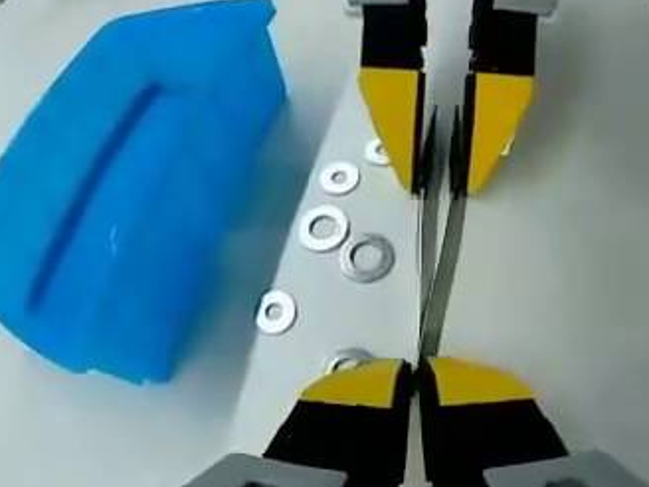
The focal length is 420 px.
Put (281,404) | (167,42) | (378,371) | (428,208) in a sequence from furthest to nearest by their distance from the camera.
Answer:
(167,42) > (428,208) > (281,404) > (378,371)

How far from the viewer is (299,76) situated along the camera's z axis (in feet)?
0.697

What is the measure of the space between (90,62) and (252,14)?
10.3cm

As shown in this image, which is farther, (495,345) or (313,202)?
(313,202)

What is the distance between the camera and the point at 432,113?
176 millimetres

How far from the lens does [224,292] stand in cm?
15.9

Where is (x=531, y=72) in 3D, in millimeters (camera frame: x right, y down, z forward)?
(67, -56, 117)

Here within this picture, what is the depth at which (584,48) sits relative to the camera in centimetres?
17.6

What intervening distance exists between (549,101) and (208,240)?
16.2 centimetres

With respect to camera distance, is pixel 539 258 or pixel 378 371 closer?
pixel 378 371

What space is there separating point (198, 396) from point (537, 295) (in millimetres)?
123

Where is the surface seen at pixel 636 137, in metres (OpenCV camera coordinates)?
(0.137, -0.043, 0.144)

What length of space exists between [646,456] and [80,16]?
22.43 inches

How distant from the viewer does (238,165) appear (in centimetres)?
17.4

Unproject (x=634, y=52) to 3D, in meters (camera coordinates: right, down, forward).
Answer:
(0.169, -0.102, 0.167)

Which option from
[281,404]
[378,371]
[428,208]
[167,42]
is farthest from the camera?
[167,42]

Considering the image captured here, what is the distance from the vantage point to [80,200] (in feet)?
0.655

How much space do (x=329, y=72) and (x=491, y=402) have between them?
0.181 meters

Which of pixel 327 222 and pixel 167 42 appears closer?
pixel 327 222

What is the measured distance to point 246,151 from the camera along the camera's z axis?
17.7cm

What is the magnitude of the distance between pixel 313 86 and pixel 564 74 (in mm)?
130

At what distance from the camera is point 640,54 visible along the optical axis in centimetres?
16.5

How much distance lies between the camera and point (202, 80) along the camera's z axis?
214mm
